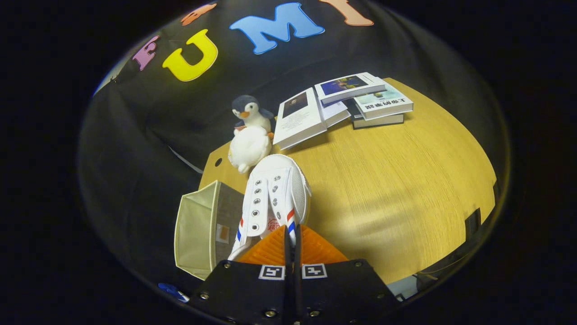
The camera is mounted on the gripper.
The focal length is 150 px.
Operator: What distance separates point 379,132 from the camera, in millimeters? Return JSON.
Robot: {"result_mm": 366}
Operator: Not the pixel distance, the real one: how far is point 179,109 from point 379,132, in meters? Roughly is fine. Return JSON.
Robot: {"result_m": 0.96}
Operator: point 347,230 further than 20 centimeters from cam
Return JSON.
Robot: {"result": true}
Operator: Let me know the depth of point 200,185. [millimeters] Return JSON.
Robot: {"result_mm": 678}
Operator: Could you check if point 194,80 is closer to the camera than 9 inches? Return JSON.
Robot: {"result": false}
